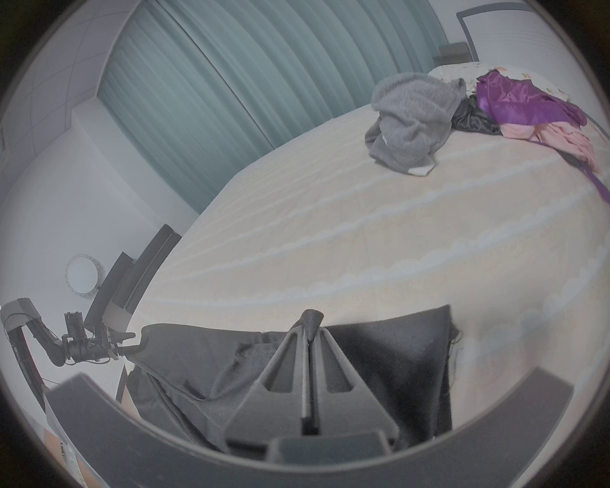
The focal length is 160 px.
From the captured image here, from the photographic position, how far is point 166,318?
0.308 metres

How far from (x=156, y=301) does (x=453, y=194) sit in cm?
77.7

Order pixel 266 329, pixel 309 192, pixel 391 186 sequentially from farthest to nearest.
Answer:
1. pixel 309 192
2. pixel 391 186
3. pixel 266 329

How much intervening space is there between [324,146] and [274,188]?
220mm

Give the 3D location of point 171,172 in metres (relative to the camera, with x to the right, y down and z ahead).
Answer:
(-1.770, -0.945, 1.697)

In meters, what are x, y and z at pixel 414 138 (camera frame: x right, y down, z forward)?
(0.142, -0.135, 0.166)

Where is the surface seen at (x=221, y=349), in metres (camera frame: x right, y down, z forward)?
(-0.099, 0.126, 0.163)

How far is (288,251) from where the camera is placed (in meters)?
0.225

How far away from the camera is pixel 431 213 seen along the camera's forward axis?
14.3 cm

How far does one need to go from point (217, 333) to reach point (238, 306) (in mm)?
46

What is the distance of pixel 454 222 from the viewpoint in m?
0.123

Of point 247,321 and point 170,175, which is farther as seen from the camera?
point 170,175

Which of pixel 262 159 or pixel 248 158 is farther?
pixel 248 158

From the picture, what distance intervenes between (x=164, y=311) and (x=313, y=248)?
0.454m

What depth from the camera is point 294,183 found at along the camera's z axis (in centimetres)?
38.1

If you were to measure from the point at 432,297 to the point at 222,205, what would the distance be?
0.774 meters

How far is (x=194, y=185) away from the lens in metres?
1.827

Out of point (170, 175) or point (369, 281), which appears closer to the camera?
point (369, 281)

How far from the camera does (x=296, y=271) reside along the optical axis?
0.630 feet

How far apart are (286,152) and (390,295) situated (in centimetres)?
79.1

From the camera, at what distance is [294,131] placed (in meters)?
1.198

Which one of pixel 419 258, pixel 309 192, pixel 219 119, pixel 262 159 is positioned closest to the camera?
pixel 419 258

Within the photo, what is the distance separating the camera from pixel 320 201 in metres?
0.265
